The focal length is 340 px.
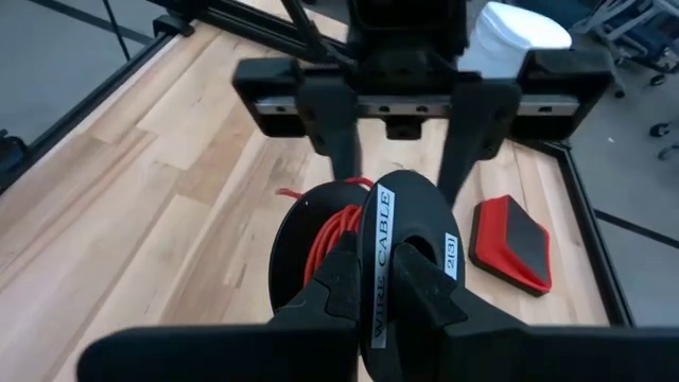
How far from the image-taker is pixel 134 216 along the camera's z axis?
1.166 feet

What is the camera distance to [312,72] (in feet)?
0.589

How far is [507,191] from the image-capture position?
1.847 ft

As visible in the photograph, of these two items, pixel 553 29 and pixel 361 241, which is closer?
pixel 361 241

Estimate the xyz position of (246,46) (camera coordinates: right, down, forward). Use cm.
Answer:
(-16.3, -25.2, 58.8)

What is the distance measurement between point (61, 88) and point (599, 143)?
10.438 feet

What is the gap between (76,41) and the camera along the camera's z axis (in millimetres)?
1557

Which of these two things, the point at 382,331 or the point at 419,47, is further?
the point at 419,47

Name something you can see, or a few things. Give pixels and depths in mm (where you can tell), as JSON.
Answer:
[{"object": "black reel", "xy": [395, 229], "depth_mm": 104}, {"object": "red-orange cord", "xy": [331, 236]}]

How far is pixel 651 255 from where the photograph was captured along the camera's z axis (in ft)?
6.097

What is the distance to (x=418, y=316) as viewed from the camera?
68 millimetres

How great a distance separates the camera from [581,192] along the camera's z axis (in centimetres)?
59.7

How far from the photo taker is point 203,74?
513 mm

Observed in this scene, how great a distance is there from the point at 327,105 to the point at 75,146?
0.361m

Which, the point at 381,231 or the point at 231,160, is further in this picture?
the point at 231,160

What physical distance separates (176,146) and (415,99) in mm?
343

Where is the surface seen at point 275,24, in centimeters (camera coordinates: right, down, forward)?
(-11.9, -30.3, 61.8)

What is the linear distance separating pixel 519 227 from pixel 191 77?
0.509m
